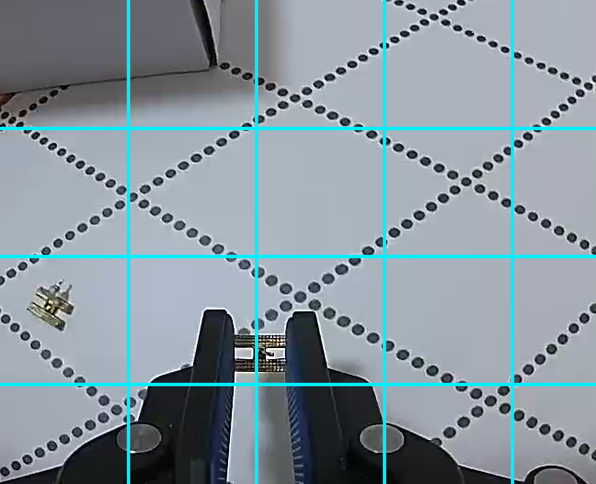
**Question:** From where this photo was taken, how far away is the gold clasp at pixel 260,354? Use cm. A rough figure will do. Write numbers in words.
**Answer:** Thirteen centimetres.

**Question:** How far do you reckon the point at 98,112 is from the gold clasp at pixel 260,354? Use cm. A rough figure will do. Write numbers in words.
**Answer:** Eleven centimetres.

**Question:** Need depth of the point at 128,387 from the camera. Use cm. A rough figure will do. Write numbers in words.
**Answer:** Sixteen centimetres.

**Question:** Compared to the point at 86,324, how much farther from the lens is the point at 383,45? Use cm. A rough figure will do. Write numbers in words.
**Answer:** Three centimetres.

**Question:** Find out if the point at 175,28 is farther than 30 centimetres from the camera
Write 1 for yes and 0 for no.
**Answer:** 0

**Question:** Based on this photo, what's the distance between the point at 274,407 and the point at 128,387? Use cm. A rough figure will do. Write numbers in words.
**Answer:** Four centimetres.

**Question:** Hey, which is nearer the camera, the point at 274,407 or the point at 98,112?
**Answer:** The point at 274,407.

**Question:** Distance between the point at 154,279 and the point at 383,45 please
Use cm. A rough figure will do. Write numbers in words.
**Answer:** Eleven centimetres.

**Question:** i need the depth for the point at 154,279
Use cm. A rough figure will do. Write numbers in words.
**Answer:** Seventeen centimetres.

